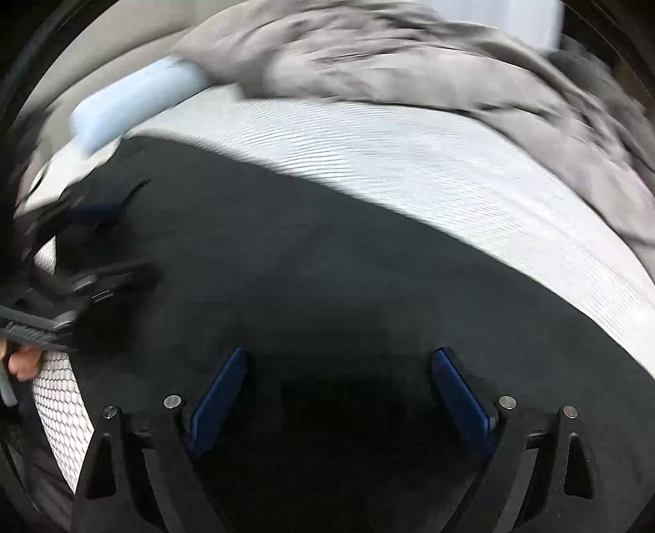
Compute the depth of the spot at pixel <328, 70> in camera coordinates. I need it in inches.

15.8

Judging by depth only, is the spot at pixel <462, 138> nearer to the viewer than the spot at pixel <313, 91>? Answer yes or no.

yes

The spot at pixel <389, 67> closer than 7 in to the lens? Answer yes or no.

no

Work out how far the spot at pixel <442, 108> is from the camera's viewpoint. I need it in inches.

15.8

